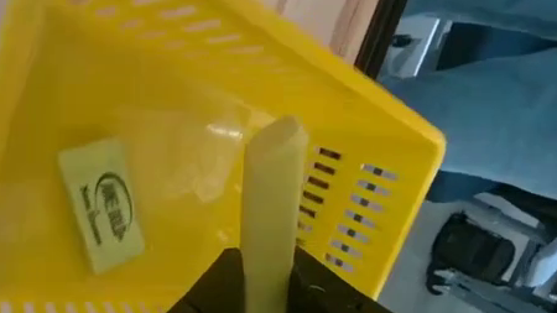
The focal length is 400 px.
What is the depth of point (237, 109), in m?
0.17
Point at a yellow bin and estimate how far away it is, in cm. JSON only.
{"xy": [147, 58], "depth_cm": 14.3}
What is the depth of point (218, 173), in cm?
17.7
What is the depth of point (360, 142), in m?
0.17
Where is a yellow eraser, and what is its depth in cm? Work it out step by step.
Position in the image: (93, 163)
Edges: (75, 213), (132, 198)
Apparent size = √((132 - 75)² + (213 - 198)²) = 59 px
Physical size ≈ 2.2 cm
Distance from the camera = focal length · physical size / apparent size = 400 · 2.2 / 59 = 14.9 cm
